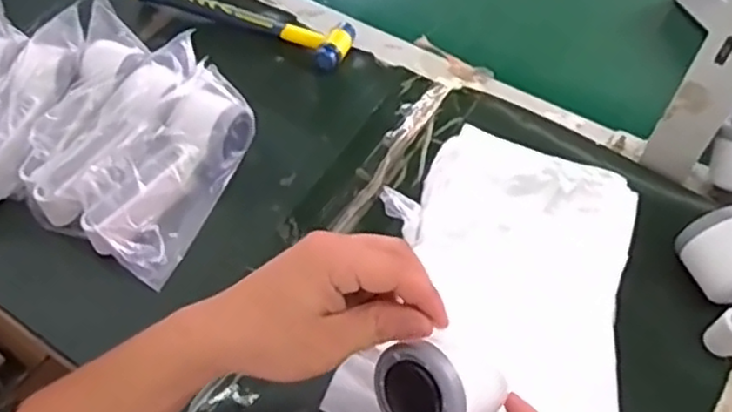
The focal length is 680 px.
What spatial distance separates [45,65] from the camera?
0.58m

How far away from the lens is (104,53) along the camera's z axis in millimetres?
597

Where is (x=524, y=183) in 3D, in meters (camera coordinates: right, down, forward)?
(0.119, -0.017, 0.528)

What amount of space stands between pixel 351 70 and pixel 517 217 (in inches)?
10.12

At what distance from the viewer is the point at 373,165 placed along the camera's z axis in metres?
0.61

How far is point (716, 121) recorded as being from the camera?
54.1 centimetres

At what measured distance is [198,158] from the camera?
1.802ft

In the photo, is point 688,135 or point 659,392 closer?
point 659,392

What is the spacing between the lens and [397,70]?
0.68m

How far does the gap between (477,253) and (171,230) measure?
24.6cm

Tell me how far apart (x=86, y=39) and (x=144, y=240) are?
0.658ft

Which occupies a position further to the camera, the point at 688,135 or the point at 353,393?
the point at 688,135

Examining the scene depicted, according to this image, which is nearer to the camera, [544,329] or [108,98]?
[544,329]

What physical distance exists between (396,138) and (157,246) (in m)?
0.23

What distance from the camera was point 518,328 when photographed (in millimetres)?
477

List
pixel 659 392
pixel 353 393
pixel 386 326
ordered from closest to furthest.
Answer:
pixel 386 326, pixel 353 393, pixel 659 392

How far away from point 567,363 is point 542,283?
0.189 feet

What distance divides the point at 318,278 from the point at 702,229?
1.059 ft

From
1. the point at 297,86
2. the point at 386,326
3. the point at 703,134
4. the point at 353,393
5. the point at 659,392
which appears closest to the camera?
the point at 386,326

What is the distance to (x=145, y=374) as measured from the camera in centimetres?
34.8

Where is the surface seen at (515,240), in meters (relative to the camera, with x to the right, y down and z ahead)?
(0.108, 0.025, 0.507)

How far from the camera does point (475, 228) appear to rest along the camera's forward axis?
51.2 cm

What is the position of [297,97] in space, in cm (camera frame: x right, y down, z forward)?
(-6.7, -10.4, 65.6)
